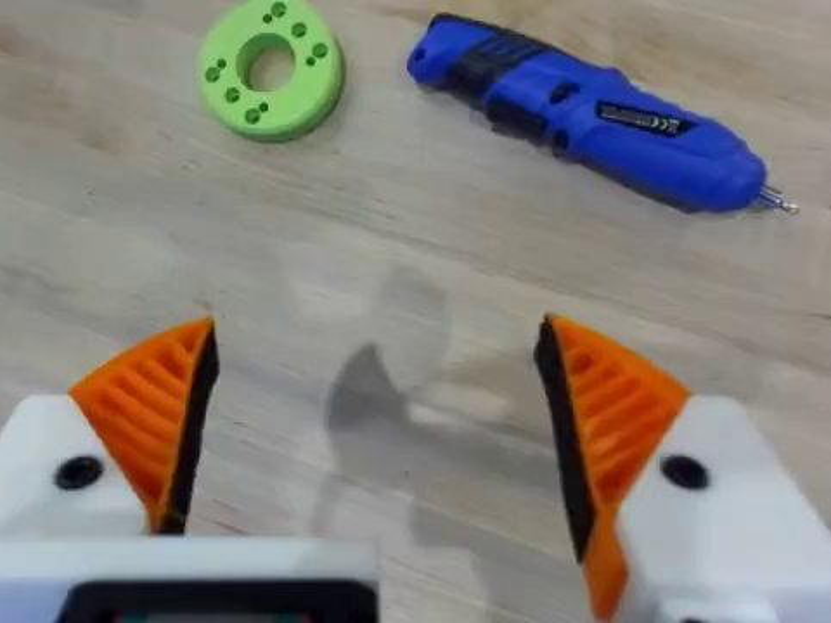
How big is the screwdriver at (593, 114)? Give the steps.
Actual span ≈ 23.6 cm
Edges: (421, 39), (795, 204)
Apparent span = √((795 − 421)² + (204 − 39)²) = 409 px
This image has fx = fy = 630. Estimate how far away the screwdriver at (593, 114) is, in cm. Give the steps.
Distance from the camera = focal length × actual span ÷ apparent span = 630 × 23.6 ÷ 409 = 36.4 cm
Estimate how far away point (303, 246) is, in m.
0.40
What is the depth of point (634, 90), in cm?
34.6
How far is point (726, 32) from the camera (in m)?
0.38
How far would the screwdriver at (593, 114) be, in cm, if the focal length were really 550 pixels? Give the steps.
Distance from the camera = focal length × actual span ÷ apparent span = 550 × 23.6 ÷ 409 = 31.7 cm
